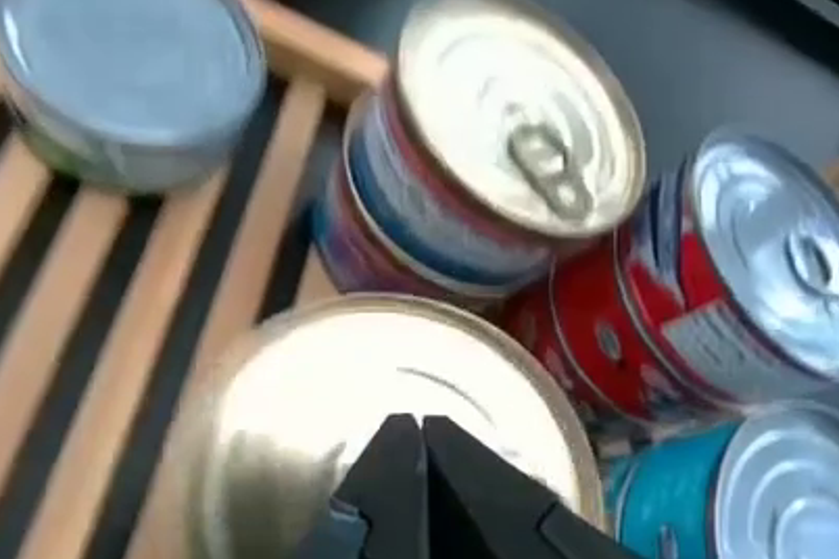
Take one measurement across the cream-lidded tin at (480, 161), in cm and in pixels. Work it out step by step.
Physical span ≈ 9.3 cm
Edge pixels: (350, 115), (627, 214)
Apparent span = sqrt((627 - 350)^2 + (214 - 115)^2) = 294 px
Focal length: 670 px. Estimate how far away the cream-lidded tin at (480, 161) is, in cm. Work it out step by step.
Depth = focal length * physical span / apparent span = 670 * 9.3 / 294 = 21.2 cm
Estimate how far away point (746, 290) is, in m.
0.189
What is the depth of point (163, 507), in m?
0.204
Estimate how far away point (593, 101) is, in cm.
21.6
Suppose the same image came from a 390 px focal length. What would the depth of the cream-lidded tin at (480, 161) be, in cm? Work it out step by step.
Depth = focal length * physical span / apparent span = 390 * 9.3 / 294 = 12.3 cm
